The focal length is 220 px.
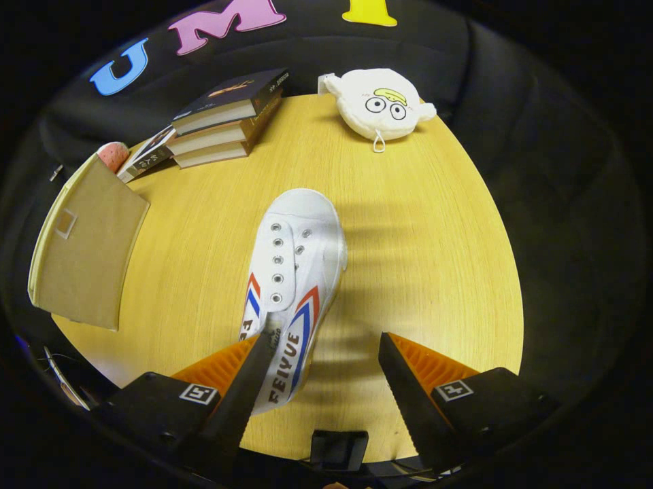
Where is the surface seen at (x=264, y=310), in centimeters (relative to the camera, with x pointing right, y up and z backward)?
(-4.9, -6.0, -16.4)

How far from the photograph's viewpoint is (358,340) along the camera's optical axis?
0.639 ft

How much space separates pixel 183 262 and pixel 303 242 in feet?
0.650

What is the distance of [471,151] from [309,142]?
667 mm

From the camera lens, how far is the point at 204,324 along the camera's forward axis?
0.726 feet

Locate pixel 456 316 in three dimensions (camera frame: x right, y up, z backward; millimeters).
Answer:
(134, -83, -189)

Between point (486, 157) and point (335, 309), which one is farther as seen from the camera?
point (486, 157)

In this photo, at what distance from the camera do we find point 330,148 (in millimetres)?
330

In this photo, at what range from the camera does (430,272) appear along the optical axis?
216 millimetres

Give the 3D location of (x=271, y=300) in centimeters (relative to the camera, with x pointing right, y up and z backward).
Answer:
(-4.4, -5.1, -16.9)

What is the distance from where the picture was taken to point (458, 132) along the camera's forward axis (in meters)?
0.645

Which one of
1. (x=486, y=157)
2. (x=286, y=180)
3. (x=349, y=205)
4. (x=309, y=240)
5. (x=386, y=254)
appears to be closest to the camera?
(x=309, y=240)

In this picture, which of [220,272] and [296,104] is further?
[296,104]

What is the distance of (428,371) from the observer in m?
0.087

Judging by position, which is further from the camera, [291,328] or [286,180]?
[286,180]

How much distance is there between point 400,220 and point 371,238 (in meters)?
0.046

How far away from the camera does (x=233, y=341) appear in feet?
0.684

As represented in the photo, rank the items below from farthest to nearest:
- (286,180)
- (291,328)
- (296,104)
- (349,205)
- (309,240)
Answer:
(296,104), (286,180), (349,205), (309,240), (291,328)

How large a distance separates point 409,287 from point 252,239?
0.634 ft

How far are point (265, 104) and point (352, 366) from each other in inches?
17.75

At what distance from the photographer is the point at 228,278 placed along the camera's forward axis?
245mm

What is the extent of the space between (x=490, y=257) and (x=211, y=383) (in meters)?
0.290

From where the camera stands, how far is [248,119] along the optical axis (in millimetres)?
295
